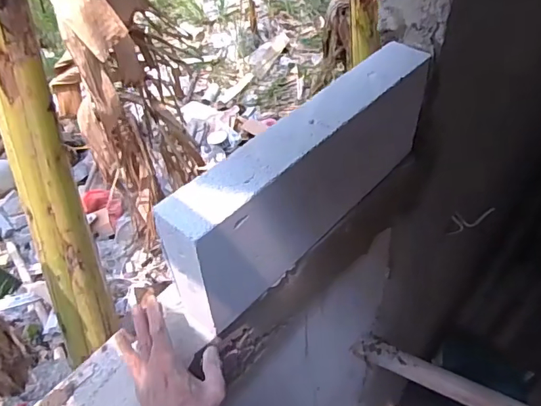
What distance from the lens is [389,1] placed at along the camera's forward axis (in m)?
0.753

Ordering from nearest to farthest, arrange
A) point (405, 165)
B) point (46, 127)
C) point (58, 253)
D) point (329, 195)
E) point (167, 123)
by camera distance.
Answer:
point (329, 195) → point (405, 165) → point (46, 127) → point (58, 253) → point (167, 123)

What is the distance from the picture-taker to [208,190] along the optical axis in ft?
1.798

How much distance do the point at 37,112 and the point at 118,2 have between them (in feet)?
1.769

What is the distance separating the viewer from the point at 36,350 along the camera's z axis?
252.9cm

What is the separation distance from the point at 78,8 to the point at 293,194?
2.999 ft

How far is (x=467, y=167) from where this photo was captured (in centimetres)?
232.3

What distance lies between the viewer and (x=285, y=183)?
586 millimetres

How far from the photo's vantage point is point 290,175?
58.4cm

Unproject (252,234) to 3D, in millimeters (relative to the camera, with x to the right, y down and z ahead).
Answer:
(-22, 39, 584)

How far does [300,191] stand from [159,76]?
5.504 ft

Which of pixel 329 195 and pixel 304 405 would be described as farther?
pixel 304 405

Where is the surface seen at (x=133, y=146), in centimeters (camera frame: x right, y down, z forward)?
(-59.8, -24.5, 206.5)

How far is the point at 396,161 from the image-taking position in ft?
2.774

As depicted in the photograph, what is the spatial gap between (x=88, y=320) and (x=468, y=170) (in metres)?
1.944

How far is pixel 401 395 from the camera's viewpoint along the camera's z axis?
264.7 cm

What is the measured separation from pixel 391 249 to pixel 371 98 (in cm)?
49.7

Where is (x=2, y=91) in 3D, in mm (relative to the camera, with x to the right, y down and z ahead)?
(-875, -364, 1546)

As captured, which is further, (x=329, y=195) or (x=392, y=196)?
(x=392, y=196)

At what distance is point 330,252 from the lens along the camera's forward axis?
0.805 m

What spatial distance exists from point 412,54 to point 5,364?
2.413 m

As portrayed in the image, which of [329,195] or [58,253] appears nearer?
[329,195]

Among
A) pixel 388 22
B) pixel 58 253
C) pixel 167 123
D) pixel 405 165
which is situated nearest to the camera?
pixel 388 22
